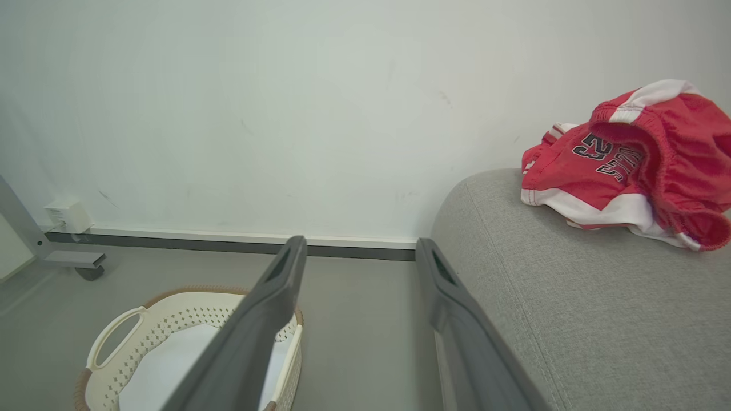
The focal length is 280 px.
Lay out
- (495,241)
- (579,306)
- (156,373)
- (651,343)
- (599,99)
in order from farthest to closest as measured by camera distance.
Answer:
(599,99) > (156,373) > (495,241) > (579,306) > (651,343)

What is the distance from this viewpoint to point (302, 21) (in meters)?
0.493

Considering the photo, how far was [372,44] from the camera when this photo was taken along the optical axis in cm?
50.4

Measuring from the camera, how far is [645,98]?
23.3 cm

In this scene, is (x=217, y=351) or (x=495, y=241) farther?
(x=495, y=241)

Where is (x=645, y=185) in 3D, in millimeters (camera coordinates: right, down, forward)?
(267, -39, 250)

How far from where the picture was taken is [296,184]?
0.683 metres

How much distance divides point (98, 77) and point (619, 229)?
963mm

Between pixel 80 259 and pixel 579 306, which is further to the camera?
pixel 80 259

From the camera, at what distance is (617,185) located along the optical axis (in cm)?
26.2

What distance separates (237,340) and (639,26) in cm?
72.8

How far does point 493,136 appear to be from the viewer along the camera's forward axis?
22.62 inches

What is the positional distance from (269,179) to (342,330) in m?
0.397

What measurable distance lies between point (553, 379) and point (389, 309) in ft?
1.522

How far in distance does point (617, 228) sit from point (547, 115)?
0.348m

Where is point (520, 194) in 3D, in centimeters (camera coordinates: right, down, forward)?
(19.8, -4.2, 35.0)

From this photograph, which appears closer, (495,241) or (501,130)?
(495,241)

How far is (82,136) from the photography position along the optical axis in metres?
0.658

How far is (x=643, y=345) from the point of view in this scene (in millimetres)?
194

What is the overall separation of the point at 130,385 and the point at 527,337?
1.898 ft

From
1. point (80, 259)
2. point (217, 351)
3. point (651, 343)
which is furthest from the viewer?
point (80, 259)

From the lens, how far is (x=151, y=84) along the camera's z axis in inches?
22.73

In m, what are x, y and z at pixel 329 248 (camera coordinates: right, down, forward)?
(-0.100, 0.060, 0.787)
